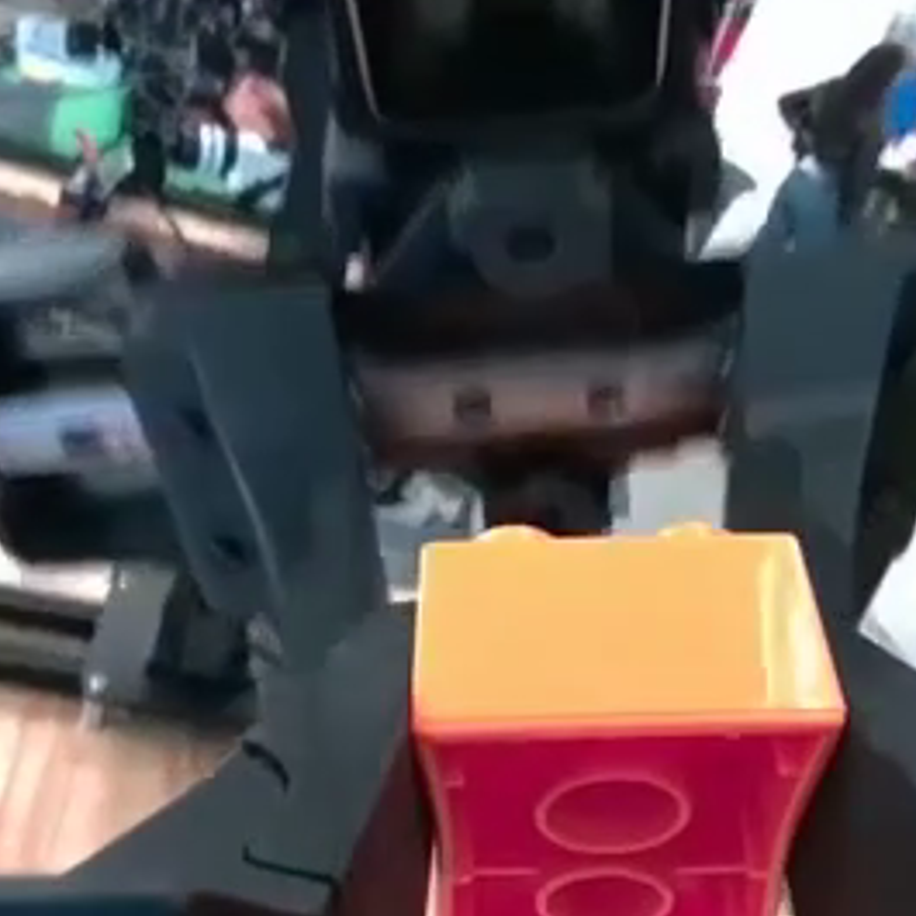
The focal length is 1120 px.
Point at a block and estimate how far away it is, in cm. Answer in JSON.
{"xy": [623, 668], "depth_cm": 8.0}
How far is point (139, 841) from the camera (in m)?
0.064
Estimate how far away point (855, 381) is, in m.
0.145
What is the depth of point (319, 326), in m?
0.150
